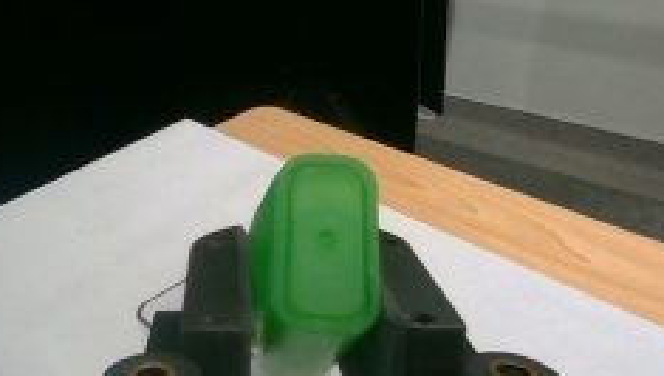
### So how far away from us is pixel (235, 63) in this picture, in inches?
42.5 in.

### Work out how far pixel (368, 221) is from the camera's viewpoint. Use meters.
0.088 m.

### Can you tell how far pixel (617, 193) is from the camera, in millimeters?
1712 mm.

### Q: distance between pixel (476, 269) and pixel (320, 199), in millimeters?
321 mm.

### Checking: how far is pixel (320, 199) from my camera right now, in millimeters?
88 mm.

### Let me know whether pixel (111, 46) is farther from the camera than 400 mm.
Yes.

